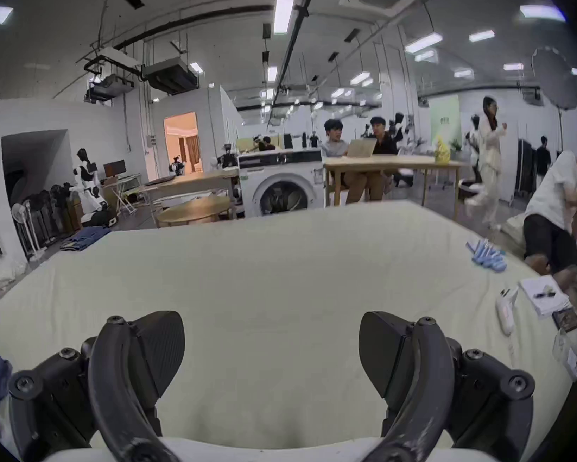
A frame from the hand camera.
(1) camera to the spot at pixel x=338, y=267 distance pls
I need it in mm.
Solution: Around 503 millimeters.
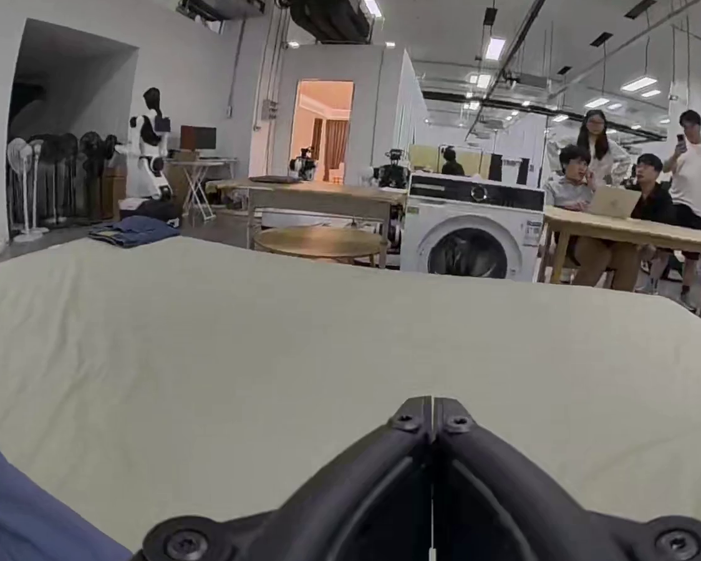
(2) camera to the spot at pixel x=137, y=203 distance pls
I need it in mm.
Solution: Around 3411 millimeters.
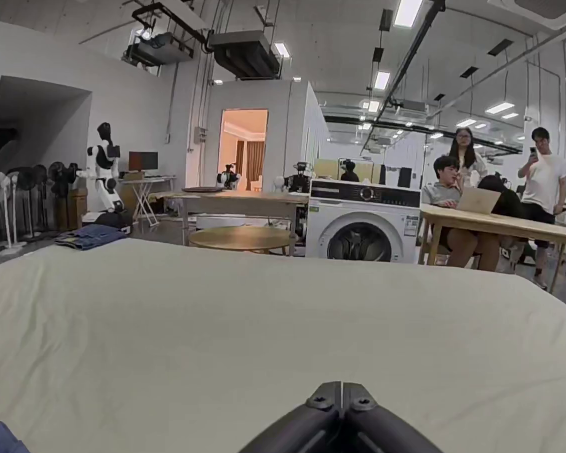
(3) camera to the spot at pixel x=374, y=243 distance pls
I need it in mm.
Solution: Around 1466 millimeters.
